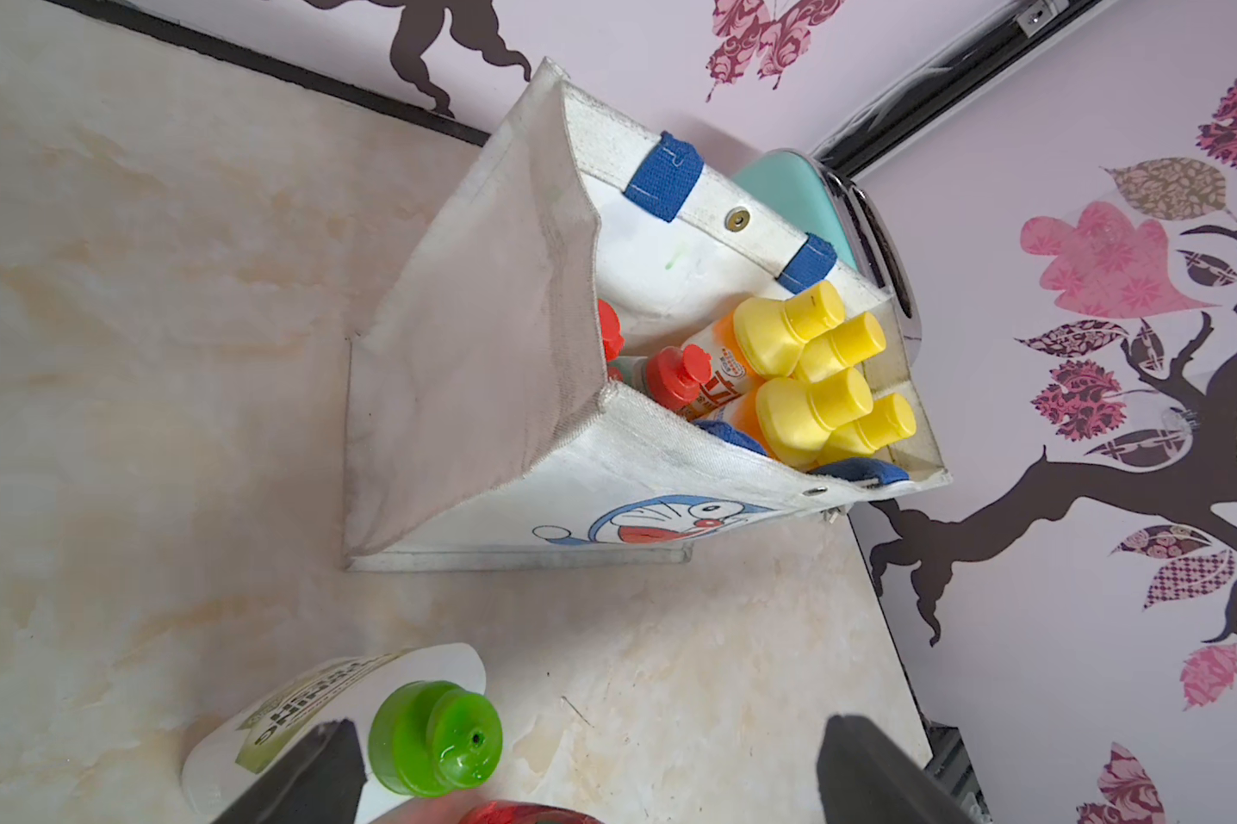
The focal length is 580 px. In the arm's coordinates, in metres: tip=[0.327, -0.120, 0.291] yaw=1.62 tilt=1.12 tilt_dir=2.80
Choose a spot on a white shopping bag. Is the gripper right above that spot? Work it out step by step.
White shopping bag: pixel (513, 461)
Where the gripper would land: (243, 771)
Offset right in the picture ~ 0.041 m
Offset up in the picture ~ 0.103 m
Picture right, in the arm's axes = (cos(yaw), sin(yaw)) = (cos(1.62), sin(1.62)) = (-0.049, 0.999)
Picture up, in the arm's axes = (-sin(yaw), cos(yaw)) = (-0.999, -0.049)
Move = offset right * picture right + offset up * picture up = 0.041 * (-0.049, 0.999) + 0.103 * (-0.999, -0.049) = (-0.105, 0.036) m
Goal = tip + move = (0.327, -0.120) + (-0.105, 0.036) = (0.222, -0.084) m
Length of the move = sqrt((-0.105)**2 + 0.036**2) = 0.111 m
Lined up (within 0.02 m)? 0.111 >= 0.02, so no
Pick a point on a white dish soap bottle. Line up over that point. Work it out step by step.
White dish soap bottle: pixel (416, 705)
Where the gripper would land: (243, 771)
Offset right in the picture ~ 0.009 m
Offset up in the picture ~ 0.016 m
Picture right, in the arm's axes = (cos(yaw), sin(yaw)) = (cos(1.62), sin(1.62)) = (-0.049, 0.999)
Picture up, in the arm's axes = (-sin(yaw), cos(yaw)) = (-0.999, -0.049)
Move = offset right * picture right + offset up * picture up = 0.009 * (-0.049, 0.999) + 0.016 * (-0.999, -0.049) = (-0.016, 0.008) m
Goal = tip + move = (0.327, -0.120) + (-0.016, 0.008) = (0.311, -0.112) m
Length of the move = sqrt((-0.016)**2 + 0.008**2) = 0.018 m
Lined up before the move (within 0.02 m)? 0.018 < 0.02, so yes
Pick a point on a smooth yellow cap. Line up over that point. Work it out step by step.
Smooth yellow cap: pixel (886, 425)
Where the gripper would land: (243, 771)
Offset right in the picture ~ 0.275 m
Offset up in the picture ~ 0.177 m
Picture right, in the arm's axes = (cos(yaw), sin(yaw)) = (cos(1.62), sin(1.62)) = (-0.049, 0.999)
Picture up, in the arm's axes = (-sin(yaw), cos(yaw)) = (-0.999, -0.049)
Move = offset right * picture right + offset up * picture up = 0.275 * (-0.049, 0.999) + 0.177 * (-0.999, -0.049) = (-0.190, 0.266) m
Goal = tip + move = (0.327, -0.120) + (-0.190, 0.266) = (0.137, 0.146) m
Length of the move = sqrt((-0.190)**2 + 0.266**2) = 0.327 m
Lined up before the move (within 0.02 m)? 0.327 >= 0.02, so no
